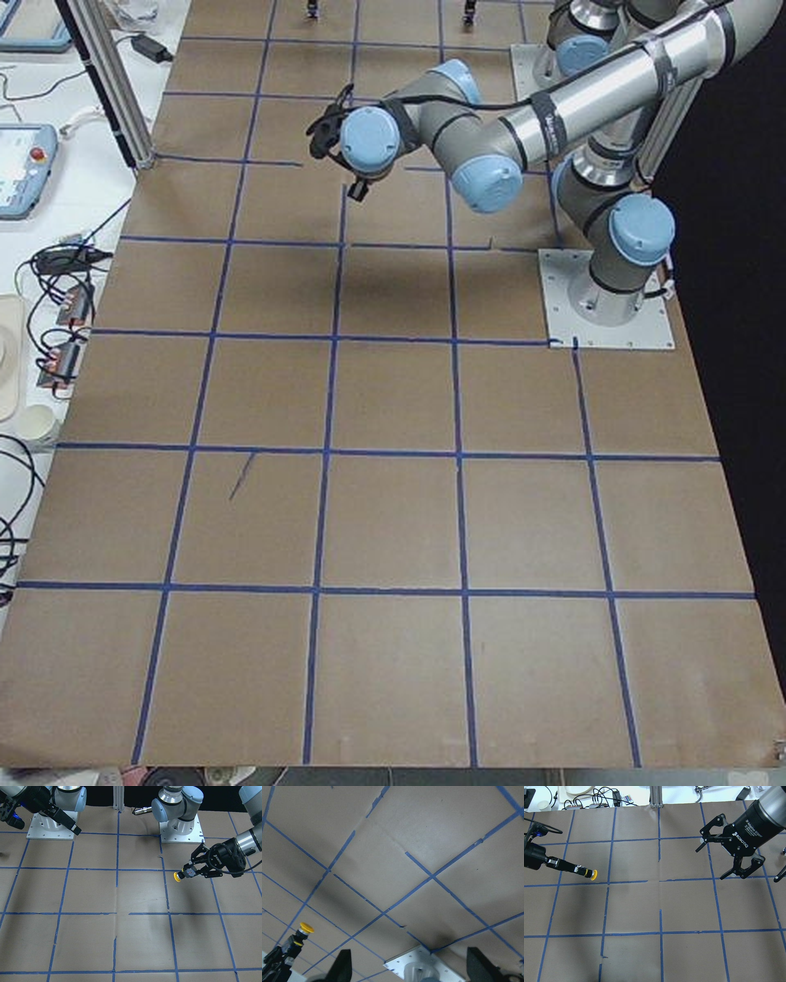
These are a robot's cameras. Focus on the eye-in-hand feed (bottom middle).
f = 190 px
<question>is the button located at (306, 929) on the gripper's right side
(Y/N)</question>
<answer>N.</answer>
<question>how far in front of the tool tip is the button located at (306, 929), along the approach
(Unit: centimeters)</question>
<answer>That'd be 34.0 cm.</answer>
